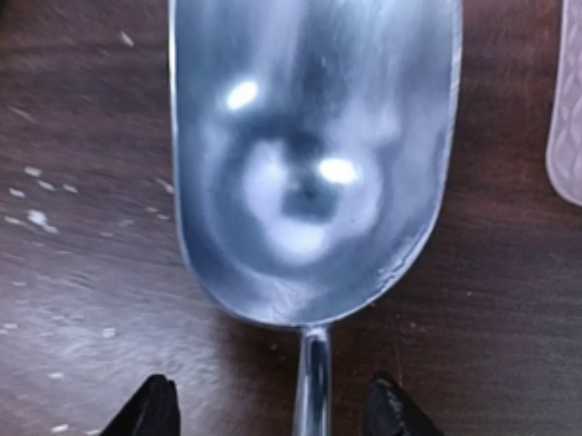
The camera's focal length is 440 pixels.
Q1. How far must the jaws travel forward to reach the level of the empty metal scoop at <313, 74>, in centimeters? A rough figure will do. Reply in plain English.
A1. The along-axis distance from the fingertips to the empty metal scoop at <313, 74> works out to 5 centimetres.

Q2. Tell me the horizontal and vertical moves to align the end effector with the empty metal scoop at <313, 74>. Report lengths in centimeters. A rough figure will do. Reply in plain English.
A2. Pointing the fingers straight at the empty metal scoop at <313, 74> calls for a shift of 1 centimetre to the right and 6 centimetres up.

